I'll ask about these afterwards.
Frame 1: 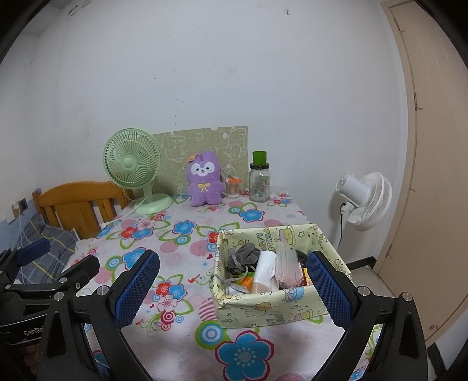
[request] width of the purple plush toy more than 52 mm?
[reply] yes
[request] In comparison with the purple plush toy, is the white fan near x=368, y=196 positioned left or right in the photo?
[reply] right
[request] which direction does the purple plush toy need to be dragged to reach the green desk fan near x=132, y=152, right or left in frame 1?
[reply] left
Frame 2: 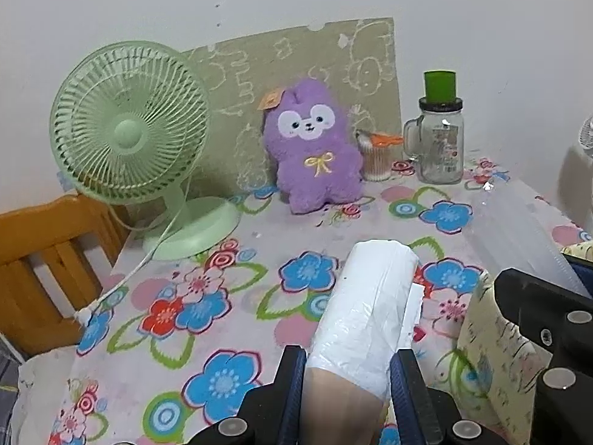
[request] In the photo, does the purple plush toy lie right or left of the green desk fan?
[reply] right
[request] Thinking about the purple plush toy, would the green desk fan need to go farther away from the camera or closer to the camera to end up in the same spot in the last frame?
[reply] farther
